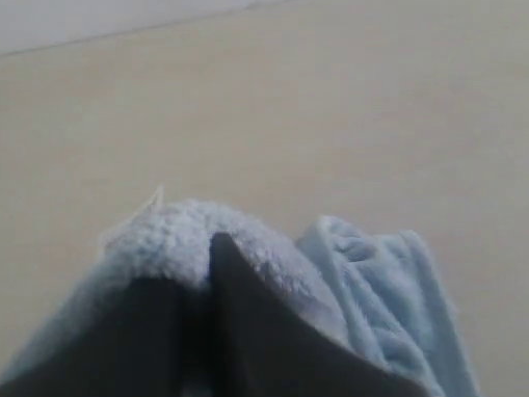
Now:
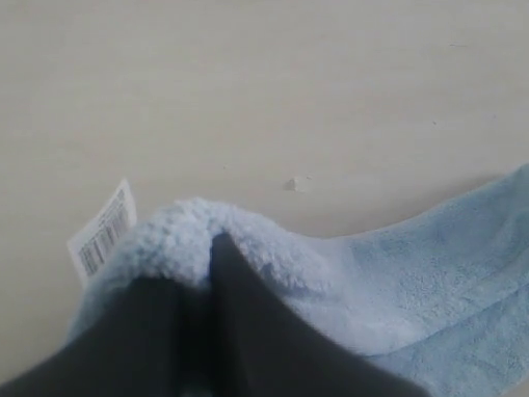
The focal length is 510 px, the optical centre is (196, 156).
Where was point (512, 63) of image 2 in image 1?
[467, 112]
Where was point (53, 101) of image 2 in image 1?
[4, 205]
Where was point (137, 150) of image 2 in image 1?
[95, 250]
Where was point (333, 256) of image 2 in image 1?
hidden
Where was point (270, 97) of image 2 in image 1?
[229, 174]
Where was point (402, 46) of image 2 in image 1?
[356, 105]
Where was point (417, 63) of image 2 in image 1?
[372, 122]
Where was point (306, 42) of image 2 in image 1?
[260, 110]
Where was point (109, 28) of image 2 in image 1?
[59, 116]
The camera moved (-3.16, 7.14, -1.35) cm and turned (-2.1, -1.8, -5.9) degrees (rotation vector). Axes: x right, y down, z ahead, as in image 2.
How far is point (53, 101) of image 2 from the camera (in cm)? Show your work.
Same point in image 1: (4, 205)
Lens distortion: small
With the camera's turn undone = (4, 205) rotated by (2.1, 1.8, 5.9) degrees = (19, 167)
Disparity in y = 167 - 101 = 66 px
Pixels from centre = 167 - 156 = 11 px
Depth = (focal length · move down - pixels from centre · move ahead) / disparity = (510 · 7.14 - 11 · (-1.35)) / 66 = (3641.4 - (-14.85)) / 66 = 3656.25 / 66 = 55.4 cm
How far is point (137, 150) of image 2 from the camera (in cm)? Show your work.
Same point in image 1: (95, 250)
Lens distortion: small
With the camera's turn undone = (95, 250) rotated by (2.1, 1.8, 5.9) degrees = (104, 220)
Disparity in y = 220 - 150 = 70 px
Pixels from centre = 220 - 156 = 64 px
Depth = (focal length · move down - pixels from centre · move ahead) / disparity = (510 · 7.14 - 64 · (-1.35)) / 70 = (3641.4 - (-86.4)) / 70 = 3727.8 / 70 = 53.3 cm
